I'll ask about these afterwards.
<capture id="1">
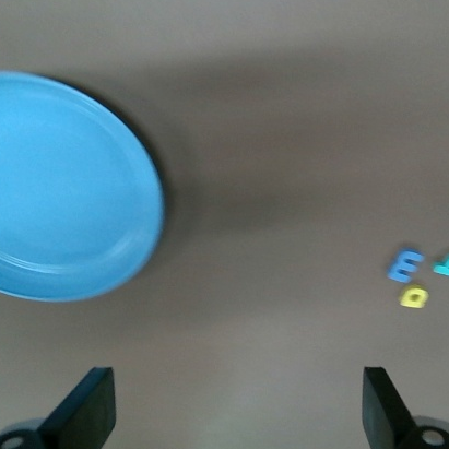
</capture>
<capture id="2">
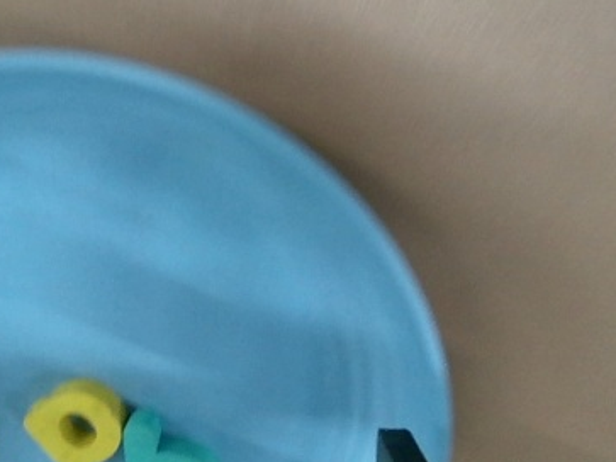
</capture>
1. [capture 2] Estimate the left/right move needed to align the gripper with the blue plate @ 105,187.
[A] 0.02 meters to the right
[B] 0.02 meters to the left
[B] 0.02 meters to the left
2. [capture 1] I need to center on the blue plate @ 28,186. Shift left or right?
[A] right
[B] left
[B] left
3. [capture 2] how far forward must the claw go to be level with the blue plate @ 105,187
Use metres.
0.01 meters
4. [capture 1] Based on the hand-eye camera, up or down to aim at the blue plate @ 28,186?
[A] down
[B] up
[B] up
